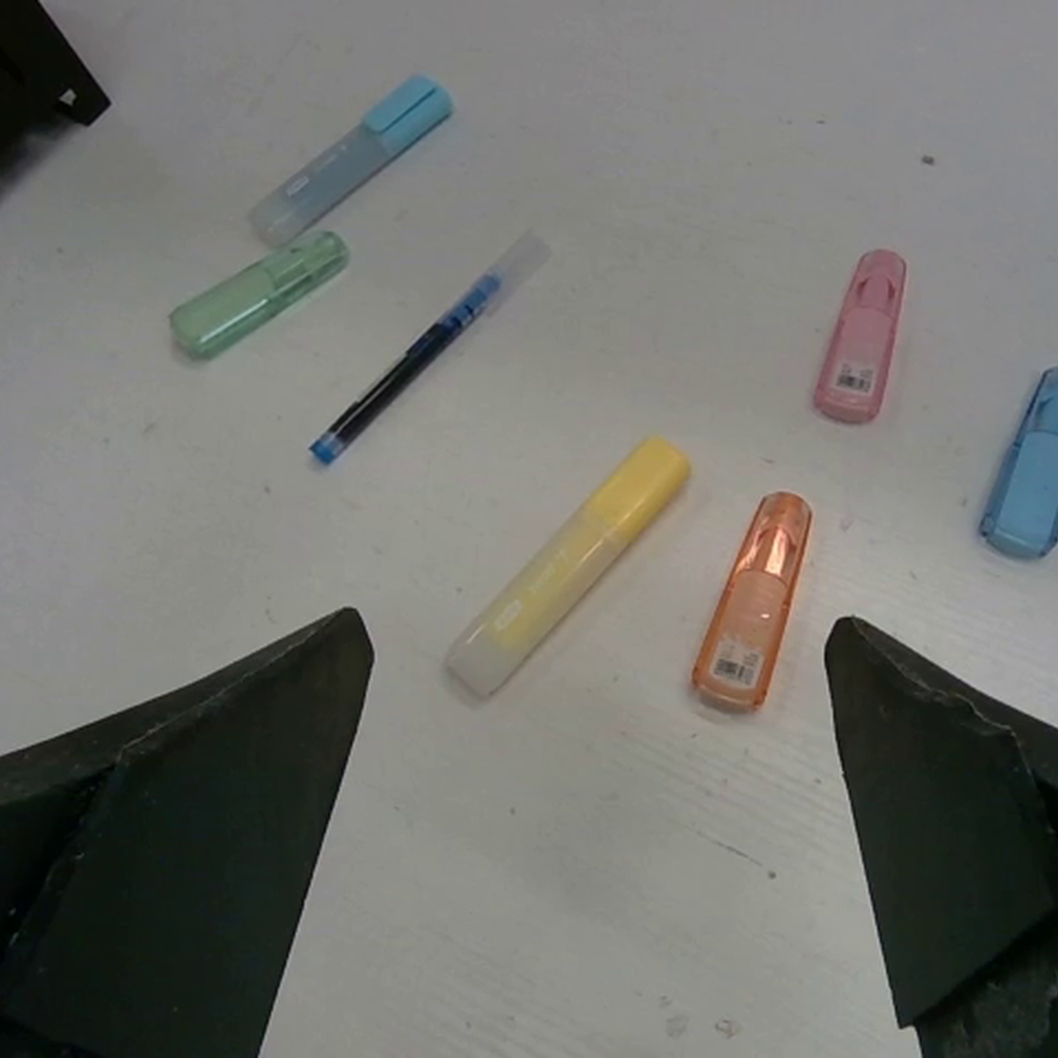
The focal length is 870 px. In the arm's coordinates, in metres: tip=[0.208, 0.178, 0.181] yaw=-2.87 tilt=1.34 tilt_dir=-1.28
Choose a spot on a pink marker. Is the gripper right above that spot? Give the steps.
Pink marker: pixel (862, 342)
Spot straight below the gripper: (651, 800)
Error right in the picture ≈ 0.088 m
Error up in the picture ≈ 0.178 m
Picture right, in the arm's axes = (cos(yaw), sin(yaw)) = (cos(-2.87), sin(-2.87)) = (-0.963, -0.268)
Picture up, in the arm's axes = (-sin(yaw), cos(yaw)) = (0.268, -0.963)
Move = error right × picture right + error up × picture up = 0.088 × (-0.963, -0.268) + 0.178 × (0.268, -0.963) = (-0.037, -0.195) m
New position = tip + move = (0.208, 0.178) + (-0.037, -0.195) = (0.171, -0.017) m
Length of the move = √((-0.037)² + (-0.195)²) = 0.198 m
Lined up (within 0.02 m)? 0.198 ≥ 0.02, so no
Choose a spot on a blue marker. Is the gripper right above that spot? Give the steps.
Blue marker: pixel (1030, 497)
Spot straight below the gripper: (651, 800)
Error right in the picture ≈ 0.143 m
Error up in the picture ≈ 0.106 m
Picture right, in the arm's axes = (cos(yaw), sin(yaw)) = (cos(-2.87), sin(-2.87)) = (-0.963, -0.268)
Picture up, in the arm's axes = (-sin(yaw), cos(yaw)) = (0.268, -0.963)
Move = error right × picture right + error up × picture up = 0.143 × (-0.963, -0.268) + 0.106 × (0.268, -0.963) = (-0.109, -0.140) m
New position = tip + move = (0.208, 0.178) + (-0.109, -0.140) = (0.099, 0.038) m
Length of the move = √((-0.109)² + (-0.140)²) = 0.177 m
Lined up (within 0.02 m)? 0.177 ≥ 0.02, so no
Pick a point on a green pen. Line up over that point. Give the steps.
Green pen: pixel (230, 309)
Spot straight below the gripper: (651, 800)
Error right in the picture ≈ -0.186 m
Error up in the picture ≈ 0.209 m
Picture right, in the arm's axes = (cos(yaw), sin(yaw)) = (cos(-2.87), sin(-2.87)) = (-0.963, -0.268)
Picture up, in the arm's axes = (-sin(yaw), cos(yaw)) = (0.268, -0.963)
Move = error right × picture right + error up × picture up = -0.186 × (-0.963, -0.268) + 0.209 × (0.268, -0.963) = (0.235, -0.151) m
New position = tip + move = (0.208, 0.178) + (0.235, -0.151) = (0.443, 0.027) m
Length of the move = √(0.235² + (-0.151)²) = 0.279 m
Lined up already (within 0.02 m)? 0.279 ≥ 0.02, so no
